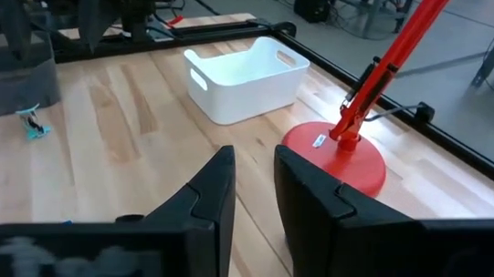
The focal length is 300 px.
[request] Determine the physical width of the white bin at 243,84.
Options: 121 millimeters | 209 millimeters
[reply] 209 millimeters
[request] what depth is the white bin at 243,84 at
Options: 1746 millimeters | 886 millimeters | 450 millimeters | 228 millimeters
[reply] 450 millimeters
